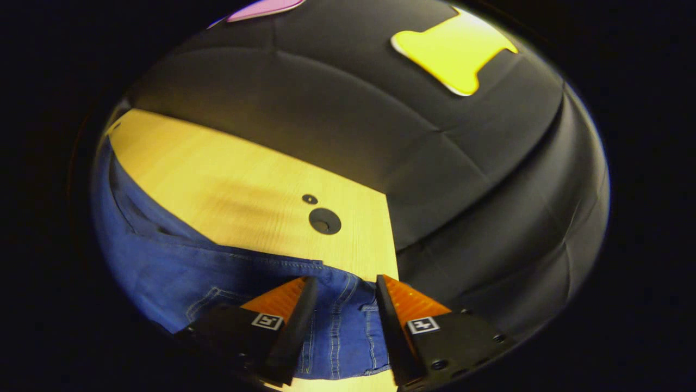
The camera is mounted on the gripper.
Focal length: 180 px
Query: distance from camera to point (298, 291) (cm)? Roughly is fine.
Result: About 11 centimetres.
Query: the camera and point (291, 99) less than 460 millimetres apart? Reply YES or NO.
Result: YES.
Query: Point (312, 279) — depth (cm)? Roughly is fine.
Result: 13 centimetres.
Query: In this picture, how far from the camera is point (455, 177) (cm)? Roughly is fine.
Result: 30 centimetres or so.
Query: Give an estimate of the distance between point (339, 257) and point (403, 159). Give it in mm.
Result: Approximately 211 millimetres.
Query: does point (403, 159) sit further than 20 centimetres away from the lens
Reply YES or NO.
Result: YES.
